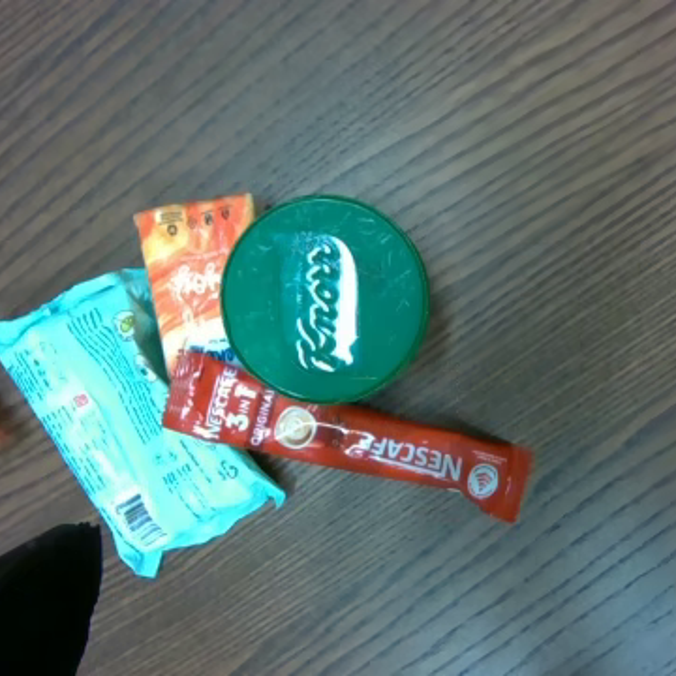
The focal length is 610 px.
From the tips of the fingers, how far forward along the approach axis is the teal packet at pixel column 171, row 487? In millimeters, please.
137mm.

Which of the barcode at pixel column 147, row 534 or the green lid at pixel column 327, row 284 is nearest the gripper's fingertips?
The green lid.

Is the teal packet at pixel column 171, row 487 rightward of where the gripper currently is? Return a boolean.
False

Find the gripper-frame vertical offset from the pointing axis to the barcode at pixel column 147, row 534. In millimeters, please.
118mm down.

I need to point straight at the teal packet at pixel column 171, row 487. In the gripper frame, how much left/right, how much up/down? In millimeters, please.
96mm left, 96mm down.

